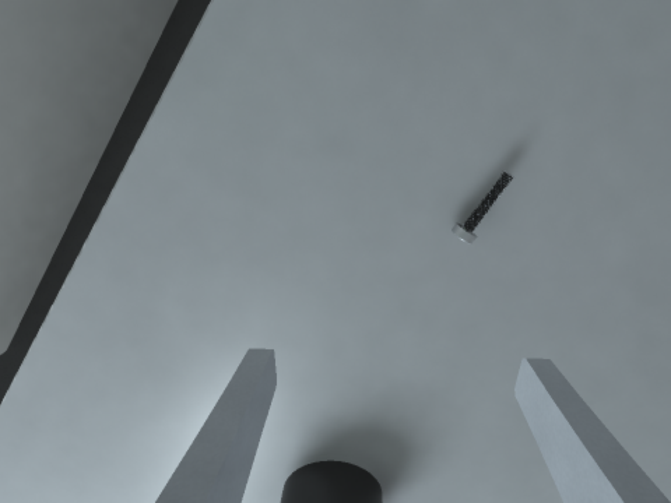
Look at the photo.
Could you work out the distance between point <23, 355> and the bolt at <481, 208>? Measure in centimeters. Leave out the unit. 143.5
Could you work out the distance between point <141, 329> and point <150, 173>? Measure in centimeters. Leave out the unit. 11.8
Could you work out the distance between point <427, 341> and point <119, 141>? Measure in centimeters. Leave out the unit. 88.7
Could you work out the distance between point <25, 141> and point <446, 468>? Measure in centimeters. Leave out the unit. 80.7
